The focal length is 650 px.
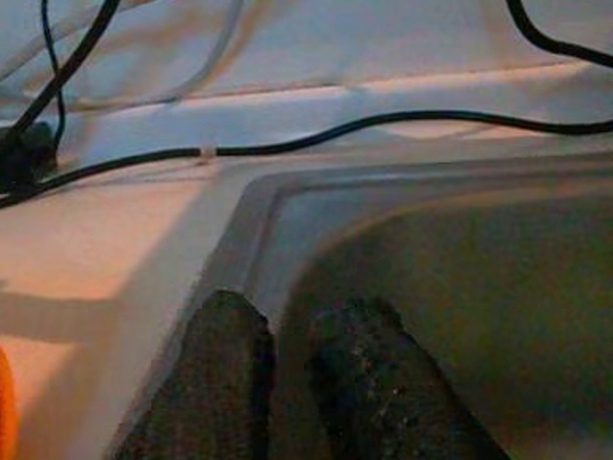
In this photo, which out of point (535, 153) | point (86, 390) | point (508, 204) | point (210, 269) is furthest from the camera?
point (535, 153)

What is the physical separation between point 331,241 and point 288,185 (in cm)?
6.4

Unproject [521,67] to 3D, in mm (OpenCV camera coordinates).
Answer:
(120, -91, 377)

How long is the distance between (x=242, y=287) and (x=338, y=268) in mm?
53

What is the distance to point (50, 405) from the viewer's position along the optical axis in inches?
6.83

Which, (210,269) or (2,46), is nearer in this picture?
(210,269)

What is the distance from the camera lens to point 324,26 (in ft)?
1.244

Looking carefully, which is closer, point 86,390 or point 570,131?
point 86,390

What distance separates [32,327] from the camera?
221 millimetres

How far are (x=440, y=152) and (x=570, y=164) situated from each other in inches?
2.72

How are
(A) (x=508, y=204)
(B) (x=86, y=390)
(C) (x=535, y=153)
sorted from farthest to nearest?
(C) (x=535, y=153) > (A) (x=508, y=204) > (B) (x=86, y=390)

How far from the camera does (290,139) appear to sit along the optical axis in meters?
0.394

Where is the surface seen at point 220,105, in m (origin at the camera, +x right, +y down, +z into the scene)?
(-0.054, -0.076, 0.395)

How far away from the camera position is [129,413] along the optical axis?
16.5 cm

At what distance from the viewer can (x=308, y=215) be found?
30.0 cm

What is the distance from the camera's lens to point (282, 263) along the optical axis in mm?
257

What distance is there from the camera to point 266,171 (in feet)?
1.196

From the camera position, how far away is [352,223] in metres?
0.293

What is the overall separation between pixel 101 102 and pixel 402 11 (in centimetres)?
19.0

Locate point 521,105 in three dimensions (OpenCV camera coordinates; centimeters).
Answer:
(12.0, -6.9, 37.5)

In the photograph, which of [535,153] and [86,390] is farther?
[535,153]

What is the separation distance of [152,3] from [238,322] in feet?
1.074

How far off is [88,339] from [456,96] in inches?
10.25
